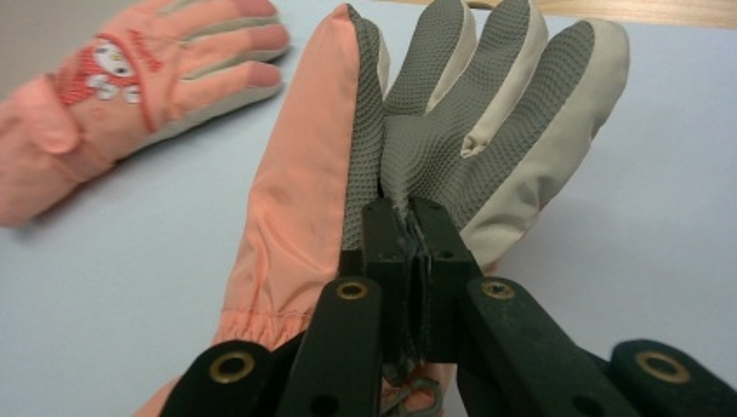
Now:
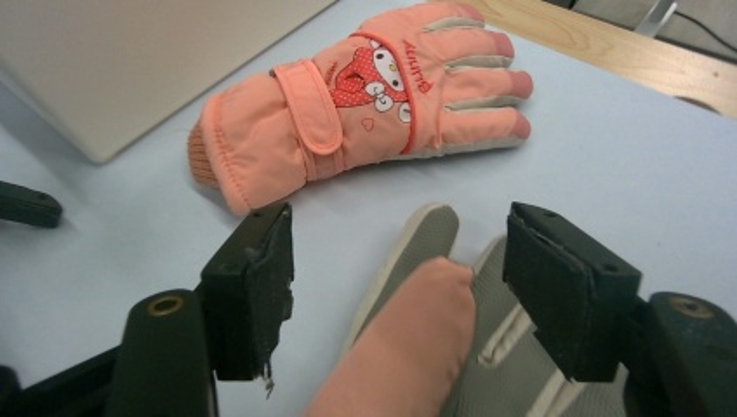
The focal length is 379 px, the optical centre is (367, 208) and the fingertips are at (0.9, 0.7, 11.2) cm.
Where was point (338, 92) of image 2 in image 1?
[66, 94]
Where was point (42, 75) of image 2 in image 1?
out of view
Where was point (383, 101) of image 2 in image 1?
[106, 90]
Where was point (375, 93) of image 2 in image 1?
[97, 85]
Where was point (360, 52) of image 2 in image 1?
[84, 53]
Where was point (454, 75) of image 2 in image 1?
[191, 47]
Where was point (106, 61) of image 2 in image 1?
out of view
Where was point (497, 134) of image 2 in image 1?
[232, 89]
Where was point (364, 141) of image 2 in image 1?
[101, 130]
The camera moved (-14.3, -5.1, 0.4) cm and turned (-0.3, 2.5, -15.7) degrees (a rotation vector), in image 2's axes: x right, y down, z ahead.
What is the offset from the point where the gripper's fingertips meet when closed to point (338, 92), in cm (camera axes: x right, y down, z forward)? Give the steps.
Same point in image 1: (66, 94)
Lens distortion: small
With the camera's turn undone = (66, 94) rotated by (0.3, -2.5, 15.7) degrees = (82, 5)
Disparity in x = 82 - 338 = -256 px
Pixels from centre = 82 - 367 = -285 px
Depth = (focal length * move right - pixels from centre * move ahead) / disparity = (379 * (-14.3) - (-285) * 0.4) / (-256) = (-5419.7 - (-114)) / (-256) = -5305.7 / (-256) = 20.7 cm
Right of the camera = (x - centre x) * depth / focal length = (338 - 367) * 20.7 / 379 = -1.6 cm
Down from the camera = (y - centre y) * depth / focal length = (92 - 208) * 20.7 / 379 = -6.3 cm
From the fingertips = (right, down, depth) - fingertips = (-1.6, -6.3, 20.7) - (0.9, 0.7, 11.2) = (-2.5, -7.0, 9.5) cm
Would the fingertips close on that exact spot? no
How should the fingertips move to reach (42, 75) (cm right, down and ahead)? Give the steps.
Same point in image 1: out of view, so can't triangulate
Depth: about 19.1 cm
Right of the camera: about -16.6 cm
Down from the camera: about -6.7 cm
From the fingertips = (right, down, depth) - fingertips = (-16.6, -6.7, 19.1) - (0.9, 0.7, 11.2) = (-17.5, -7.4, 7.9) cm
Would the fingertips close on that exact spot? no
